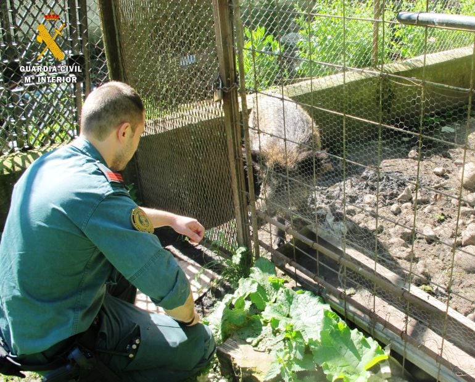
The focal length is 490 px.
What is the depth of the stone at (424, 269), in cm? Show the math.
Edges: (420, 260), (427, 279)
Actual span ~ 14.2 cm
Span in the image = sqrt((427 - 420)**2 + (279 - 260)**2) = 20 px
Distance from the camera = focal length * actual span / span in the image = 490 * 14.2 / 20 = 347.9 cm
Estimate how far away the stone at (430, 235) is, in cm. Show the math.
Edges: (425, 225), (433, 242)
Actual span ~ 15.2 cm
Span in the image = sqrt((433 - 425)**2 + (242 - 225)**2) = 19 px
Distance from the camera = focal length * actual span / span in the image = 490 * 15.2 / 19 = 392.0 cm
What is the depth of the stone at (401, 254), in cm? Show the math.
Edges: (391, 251), (412, 255)
Actual span ~ 16.2 cm
Span in the image = sqrt((412 - 391)**2 + (255 - 251)**2) = 21 px
Distance from the camera = focal length * actual span / span in the image = 490 * 16.2 / 21 = 378.0 cm
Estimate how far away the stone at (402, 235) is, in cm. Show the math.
Edges: (389, 229), (415, 238)
Actual span ~ 22.0 cm
Span in the image = sqrt((415 - 389)**2 + (238 - 229)**2) = 28 px
Distance from the camera = focal length * actual span / span in the image = 490 * 22.0 / 28 = 385.0 cm
